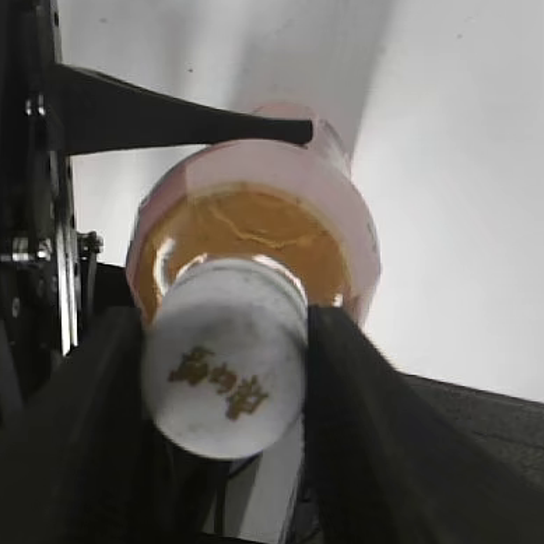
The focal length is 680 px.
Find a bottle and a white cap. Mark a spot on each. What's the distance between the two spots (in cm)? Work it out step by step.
Bottle: at (255, 232), depth ≈ 14.8 cm
White cap: at (227, 334), depth ≈ 11.3 cm
Difference in the image plane ≈ 1.7 cm
Depth difference = 14.8 - 11.3 = 3.5 cm
Total distance = sqrt(difference in the image plane^2 + depth difference^2) = sqrt(1.7^2 + 3.5^2) = 3.9 cm
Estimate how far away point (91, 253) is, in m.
0.230
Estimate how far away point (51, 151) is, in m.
0.188
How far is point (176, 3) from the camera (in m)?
0.317
